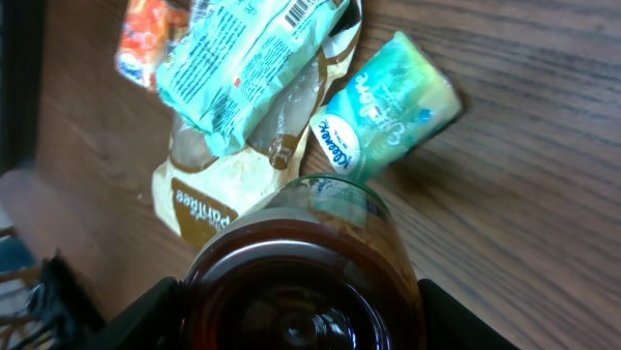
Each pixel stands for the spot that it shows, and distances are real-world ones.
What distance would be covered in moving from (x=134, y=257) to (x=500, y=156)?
363 millimetres

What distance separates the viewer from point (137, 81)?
285 mm

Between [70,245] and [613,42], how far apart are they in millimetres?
562

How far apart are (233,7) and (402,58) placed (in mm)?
100

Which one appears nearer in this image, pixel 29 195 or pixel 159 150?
pixel 159 150

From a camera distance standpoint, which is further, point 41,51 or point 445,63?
point 41,51

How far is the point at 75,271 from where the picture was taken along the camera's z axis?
446 millimetres

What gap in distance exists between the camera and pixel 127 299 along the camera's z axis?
38.2 centimetres

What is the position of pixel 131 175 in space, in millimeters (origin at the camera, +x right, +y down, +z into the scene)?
(-187, 0, 349)

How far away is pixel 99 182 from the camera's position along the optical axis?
15.17 inches

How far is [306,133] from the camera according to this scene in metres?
0.214

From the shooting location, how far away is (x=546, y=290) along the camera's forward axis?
17.2 cm

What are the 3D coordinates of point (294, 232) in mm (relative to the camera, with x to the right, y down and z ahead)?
(-4, 13, 76)

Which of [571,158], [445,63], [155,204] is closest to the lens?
[571,158]

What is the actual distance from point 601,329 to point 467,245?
2.69 inches

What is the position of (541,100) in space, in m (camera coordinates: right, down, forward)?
(0.114, -0.036, 0.164)

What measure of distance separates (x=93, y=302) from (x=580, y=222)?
1.669 feet

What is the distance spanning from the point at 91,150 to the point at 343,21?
13.38 inches

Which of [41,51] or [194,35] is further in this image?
[41,51]

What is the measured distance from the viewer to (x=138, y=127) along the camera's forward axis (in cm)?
33.4

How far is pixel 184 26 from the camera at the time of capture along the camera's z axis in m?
0.275

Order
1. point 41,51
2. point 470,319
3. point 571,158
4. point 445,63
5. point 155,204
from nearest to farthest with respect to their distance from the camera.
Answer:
1. point 470,319
2. point 571,158
3. point 445,63
4. point 155,204
5. point 41,51

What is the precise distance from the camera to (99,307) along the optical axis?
1.378 feet
